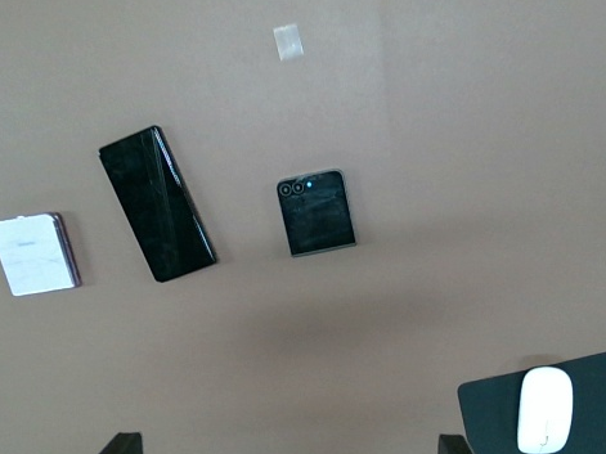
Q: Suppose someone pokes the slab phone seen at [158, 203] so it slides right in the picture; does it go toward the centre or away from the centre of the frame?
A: toward the centre
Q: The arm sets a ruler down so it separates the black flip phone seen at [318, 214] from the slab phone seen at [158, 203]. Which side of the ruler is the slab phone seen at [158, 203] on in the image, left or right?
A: left
